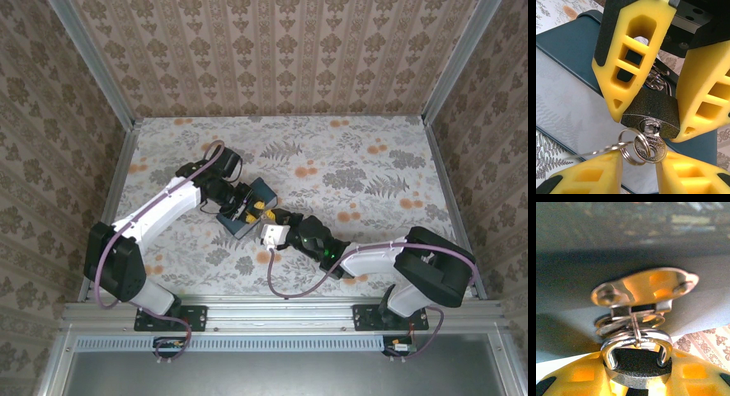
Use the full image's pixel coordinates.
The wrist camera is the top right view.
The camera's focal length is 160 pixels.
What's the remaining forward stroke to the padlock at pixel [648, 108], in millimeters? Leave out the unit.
6
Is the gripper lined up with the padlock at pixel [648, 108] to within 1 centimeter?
Nope.
